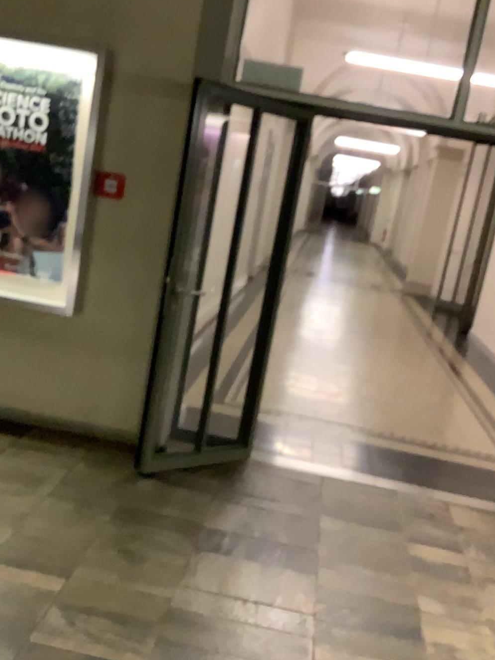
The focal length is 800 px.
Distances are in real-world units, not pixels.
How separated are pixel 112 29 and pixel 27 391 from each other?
214 centimetres

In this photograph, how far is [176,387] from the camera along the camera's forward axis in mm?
4396

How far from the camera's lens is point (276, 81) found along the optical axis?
489 centimetres

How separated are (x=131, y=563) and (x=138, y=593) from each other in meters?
0.25

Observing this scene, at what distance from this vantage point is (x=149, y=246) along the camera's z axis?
4.61m

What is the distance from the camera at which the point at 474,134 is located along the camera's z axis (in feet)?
15.1

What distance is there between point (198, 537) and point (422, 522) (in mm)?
1338

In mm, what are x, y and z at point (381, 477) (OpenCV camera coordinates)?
(822, 907, 4929)

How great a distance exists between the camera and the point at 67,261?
4.56 m

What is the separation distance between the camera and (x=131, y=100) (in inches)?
175

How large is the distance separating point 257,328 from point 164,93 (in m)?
1.46

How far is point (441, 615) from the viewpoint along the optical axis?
3430mm

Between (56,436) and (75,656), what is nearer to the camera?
(75,656)

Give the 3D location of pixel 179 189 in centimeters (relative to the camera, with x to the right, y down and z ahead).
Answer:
(-37, -76, 438)

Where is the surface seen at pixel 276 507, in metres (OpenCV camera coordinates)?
(0.16, 0.95, 4.28)

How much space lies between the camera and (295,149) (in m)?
4.78

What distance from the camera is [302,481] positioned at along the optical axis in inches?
185

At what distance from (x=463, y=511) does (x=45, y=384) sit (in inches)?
101

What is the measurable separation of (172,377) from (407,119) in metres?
1.94
